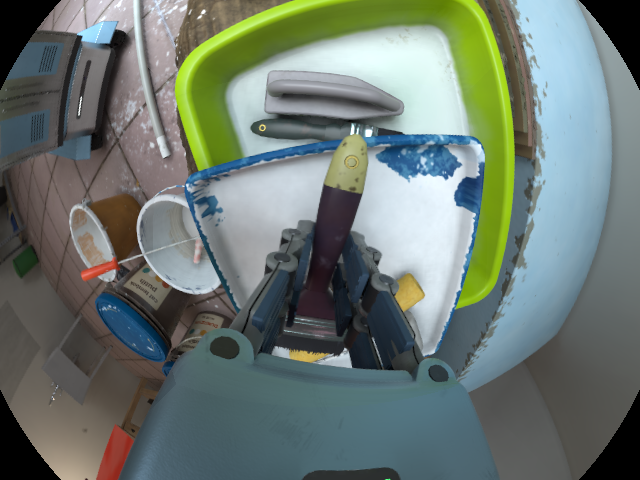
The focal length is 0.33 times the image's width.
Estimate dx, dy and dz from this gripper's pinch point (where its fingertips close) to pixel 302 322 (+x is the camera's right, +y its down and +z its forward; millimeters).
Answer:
(-19, 57, 37)

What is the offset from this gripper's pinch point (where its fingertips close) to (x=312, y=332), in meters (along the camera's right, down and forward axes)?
(-0.010, 0.071, 0.044)

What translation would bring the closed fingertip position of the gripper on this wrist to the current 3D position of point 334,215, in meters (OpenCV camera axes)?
(0.006, -0.034, -0.010)

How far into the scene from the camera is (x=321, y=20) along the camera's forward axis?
0.14 meters

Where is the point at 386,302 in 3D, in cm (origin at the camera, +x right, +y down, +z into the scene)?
(2.8, 2.6, 8.4)

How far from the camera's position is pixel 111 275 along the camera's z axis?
518 mm

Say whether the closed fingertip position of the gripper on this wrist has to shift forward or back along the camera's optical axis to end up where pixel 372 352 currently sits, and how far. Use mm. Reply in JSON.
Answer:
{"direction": "back", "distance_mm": 58}

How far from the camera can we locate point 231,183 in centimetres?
19.8

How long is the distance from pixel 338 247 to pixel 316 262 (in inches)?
0.80

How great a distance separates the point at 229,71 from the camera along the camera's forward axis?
18.5 centimetres

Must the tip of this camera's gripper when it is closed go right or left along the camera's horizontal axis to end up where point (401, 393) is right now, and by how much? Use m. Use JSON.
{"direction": "right", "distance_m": 0.017}

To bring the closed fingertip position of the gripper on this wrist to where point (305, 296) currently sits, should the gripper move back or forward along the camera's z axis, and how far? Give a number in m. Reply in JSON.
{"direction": "forward", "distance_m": 0.024}

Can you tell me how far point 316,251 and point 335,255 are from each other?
14 mm

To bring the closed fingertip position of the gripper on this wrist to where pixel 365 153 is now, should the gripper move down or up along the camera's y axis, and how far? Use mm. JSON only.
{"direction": "up", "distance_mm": 72}

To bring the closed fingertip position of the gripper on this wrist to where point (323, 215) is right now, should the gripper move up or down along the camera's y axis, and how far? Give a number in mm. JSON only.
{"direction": "up", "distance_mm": 35}

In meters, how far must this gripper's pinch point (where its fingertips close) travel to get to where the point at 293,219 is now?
0.09

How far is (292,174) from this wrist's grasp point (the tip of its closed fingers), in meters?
0.10

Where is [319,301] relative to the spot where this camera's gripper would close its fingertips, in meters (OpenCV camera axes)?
(-0.003, 0.033, 0.026)

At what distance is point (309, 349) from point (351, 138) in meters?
0.20

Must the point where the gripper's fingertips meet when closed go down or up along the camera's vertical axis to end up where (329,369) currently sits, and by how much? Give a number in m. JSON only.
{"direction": "down", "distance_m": 0.017}
